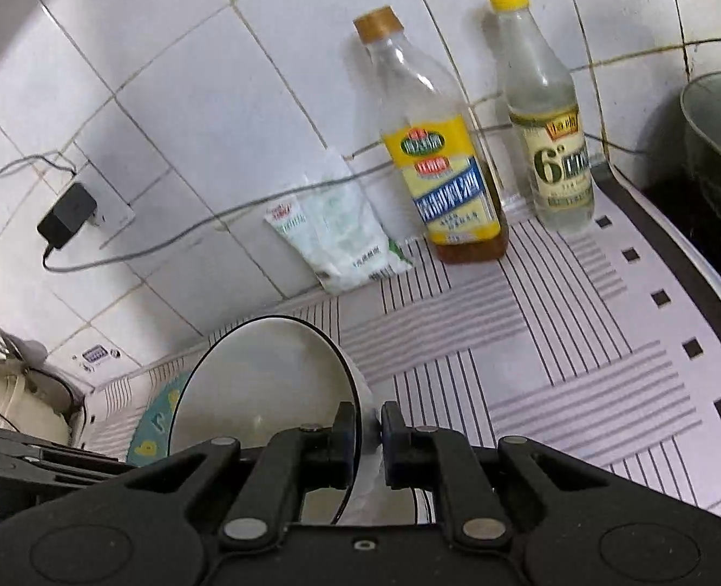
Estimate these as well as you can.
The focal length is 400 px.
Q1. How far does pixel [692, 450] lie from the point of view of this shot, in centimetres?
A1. 18.3 cm

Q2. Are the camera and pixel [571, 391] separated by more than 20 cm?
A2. yep

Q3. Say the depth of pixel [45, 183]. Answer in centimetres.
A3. 34.6 cm

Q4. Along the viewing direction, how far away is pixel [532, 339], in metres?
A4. 0.305 m

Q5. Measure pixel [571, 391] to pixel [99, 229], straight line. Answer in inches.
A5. 20.0 in

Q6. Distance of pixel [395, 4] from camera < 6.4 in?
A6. nope

